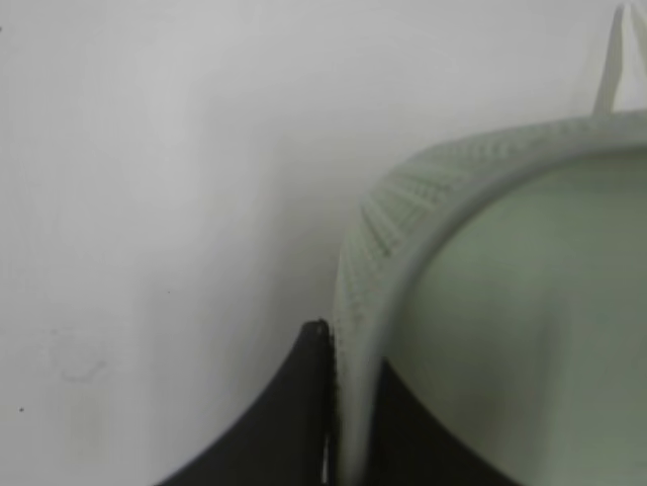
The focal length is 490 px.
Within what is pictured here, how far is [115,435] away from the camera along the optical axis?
8.18 inches

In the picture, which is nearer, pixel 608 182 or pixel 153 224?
pixel 608 182

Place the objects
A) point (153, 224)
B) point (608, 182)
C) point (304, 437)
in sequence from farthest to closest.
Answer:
point (153, 224) → point (608, 182) → point (304, 437)

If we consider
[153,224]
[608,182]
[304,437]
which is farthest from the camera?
[153,224]

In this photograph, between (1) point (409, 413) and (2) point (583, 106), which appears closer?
(1) point (409, 413)

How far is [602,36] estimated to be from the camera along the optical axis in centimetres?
19.2

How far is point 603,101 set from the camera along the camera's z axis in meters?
0.195

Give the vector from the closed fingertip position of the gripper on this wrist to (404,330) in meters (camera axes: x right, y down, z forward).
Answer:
(0.025, 0.002, 0.050)

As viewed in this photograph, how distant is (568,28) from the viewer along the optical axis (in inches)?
7.56

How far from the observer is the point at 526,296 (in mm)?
174

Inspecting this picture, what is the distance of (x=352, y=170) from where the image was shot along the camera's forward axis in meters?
0.195

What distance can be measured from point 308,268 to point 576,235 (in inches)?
3.88

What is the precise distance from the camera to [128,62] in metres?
0.183

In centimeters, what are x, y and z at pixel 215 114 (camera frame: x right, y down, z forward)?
(-4.2, -4.3, 18.9)

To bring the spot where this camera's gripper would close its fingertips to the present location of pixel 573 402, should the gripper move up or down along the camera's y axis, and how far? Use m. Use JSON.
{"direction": "down", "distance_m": 0.030}

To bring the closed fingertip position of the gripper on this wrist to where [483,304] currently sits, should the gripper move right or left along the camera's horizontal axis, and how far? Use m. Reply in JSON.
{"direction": "right", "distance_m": 0.052}

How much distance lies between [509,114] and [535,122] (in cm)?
1.1

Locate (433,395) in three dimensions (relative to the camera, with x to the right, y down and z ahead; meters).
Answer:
(0.037, 0.058, 0.174)

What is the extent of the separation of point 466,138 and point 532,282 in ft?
0.200

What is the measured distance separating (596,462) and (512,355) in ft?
0.184

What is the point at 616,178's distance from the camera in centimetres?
17.1

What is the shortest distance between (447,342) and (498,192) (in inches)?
2.15

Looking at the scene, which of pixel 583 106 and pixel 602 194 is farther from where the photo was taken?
pixel 583 106

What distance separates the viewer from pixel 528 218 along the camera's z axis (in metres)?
0.170

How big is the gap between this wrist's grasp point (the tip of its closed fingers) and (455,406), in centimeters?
7.7

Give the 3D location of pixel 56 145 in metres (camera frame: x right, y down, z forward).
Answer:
(-0.101, -0.031, 0.186)

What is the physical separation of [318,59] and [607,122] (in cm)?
11.1
